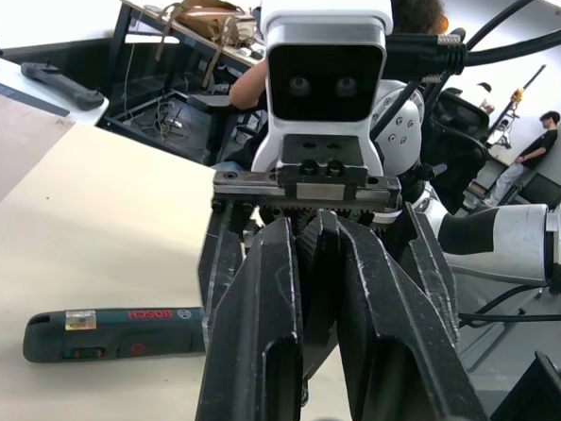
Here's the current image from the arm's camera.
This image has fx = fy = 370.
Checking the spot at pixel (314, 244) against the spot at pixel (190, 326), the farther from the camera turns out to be the spot at pixel (190, 326).
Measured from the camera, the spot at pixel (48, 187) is 0.398 metres away.
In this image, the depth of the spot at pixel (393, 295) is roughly 0.064 metres.
